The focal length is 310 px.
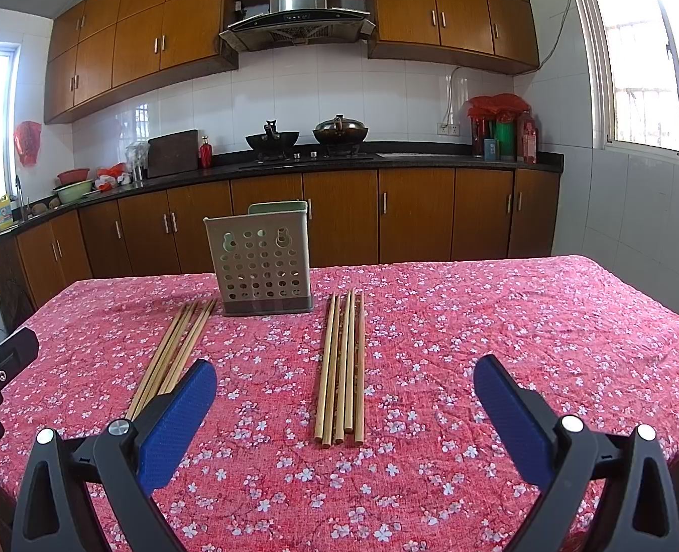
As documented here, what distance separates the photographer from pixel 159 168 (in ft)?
5.944

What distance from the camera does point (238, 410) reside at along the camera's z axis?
0.252 meters

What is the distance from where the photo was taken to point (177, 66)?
132.4 centimetres

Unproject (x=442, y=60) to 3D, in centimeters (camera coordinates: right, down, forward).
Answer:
(67.4, -142.0, 160.3)

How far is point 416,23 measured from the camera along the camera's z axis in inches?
50.56

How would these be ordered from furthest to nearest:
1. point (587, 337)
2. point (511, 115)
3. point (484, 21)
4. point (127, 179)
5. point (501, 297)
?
1. point (127, 179)
2. point (511, 115)
3. point (484, 21)
4. point (501, 297)
5. point (587, 337)

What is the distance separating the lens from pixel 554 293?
1.396 ft

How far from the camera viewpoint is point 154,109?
1723 millimetres

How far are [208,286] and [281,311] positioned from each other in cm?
17.3

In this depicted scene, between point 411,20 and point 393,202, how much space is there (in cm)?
110.5

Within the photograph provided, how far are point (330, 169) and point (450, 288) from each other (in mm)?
1134

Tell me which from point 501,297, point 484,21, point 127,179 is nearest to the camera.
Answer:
point 501,297

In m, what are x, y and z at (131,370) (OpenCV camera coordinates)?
(-0.244, 0.112, 0.291)

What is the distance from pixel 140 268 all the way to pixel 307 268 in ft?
5.467

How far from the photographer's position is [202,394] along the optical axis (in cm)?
9.9

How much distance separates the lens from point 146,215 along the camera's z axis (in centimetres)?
146.9

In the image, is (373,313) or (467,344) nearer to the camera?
(467,344)

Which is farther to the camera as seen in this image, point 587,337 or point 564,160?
point 564,160

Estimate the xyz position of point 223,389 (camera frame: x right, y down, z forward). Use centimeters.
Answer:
(-11.4, 11.1, 27.5)

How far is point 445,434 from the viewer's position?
22.0 centimetres

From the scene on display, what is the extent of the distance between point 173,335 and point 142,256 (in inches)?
60.79

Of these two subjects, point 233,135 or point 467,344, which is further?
point 233,135

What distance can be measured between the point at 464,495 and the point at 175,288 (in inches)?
20.35
